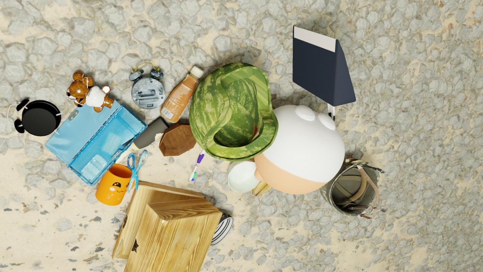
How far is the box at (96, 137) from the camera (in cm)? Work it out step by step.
Opposite edges: (124, 105), (68, 167)
True size ~ 22.5 cm
Size in pixels = sqrt((124 - 68)**2 + (167 - 105)**2) = 84 px
Focal length ~ 350 px
Depth = focal length * true size / size in pixels = 350 * 22.5 / 84 = 93.8 cm
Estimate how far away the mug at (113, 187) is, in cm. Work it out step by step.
Opposite edges: (122, 165), (105, 204)
True size ~ 12.7 cm
Size in pixels = sqrt((122 - 105)**2 + (204 - 165)**2) = 43 px
Depth = focal length * true size / size in pixels = 350 * 12.7 / 43 = 103.4 cm
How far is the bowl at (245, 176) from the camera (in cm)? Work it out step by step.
Opposite edges: (227, 181), (259, 181)
True size ~ 10.5 cm
Size in pixels = 259 - 227 = 32 px
Depth = focal length * true size / size in pixels = 350 * 10.5 / 32 = 114.8 cm
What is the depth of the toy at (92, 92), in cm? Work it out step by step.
Opposite edges: (70, 85), (111, 107)
True size ~ 12.0 cm
Size in pixels = sqrt((111 - 70)**2 + (107 - 85)**2) = 47 px
Depth = focal length * true size / size in pixels = 350 * 12.0 / 47 = 89.4 cm
